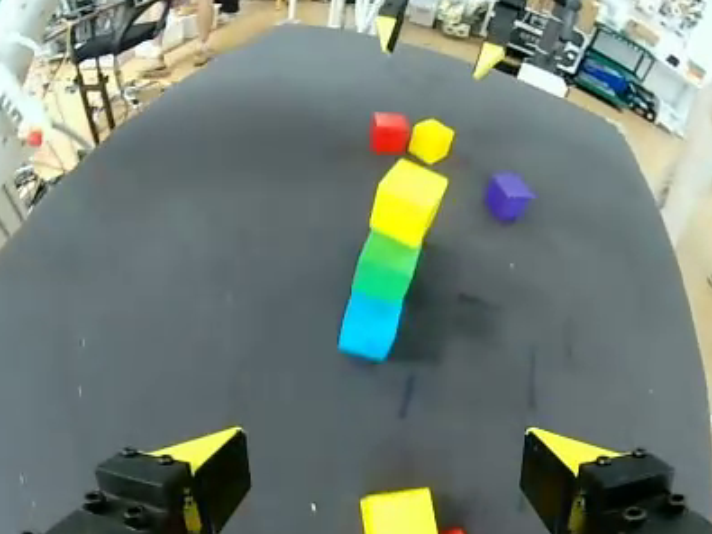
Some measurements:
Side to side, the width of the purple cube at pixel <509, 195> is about four centimetres.
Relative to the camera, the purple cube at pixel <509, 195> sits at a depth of thirty-one centimetres.
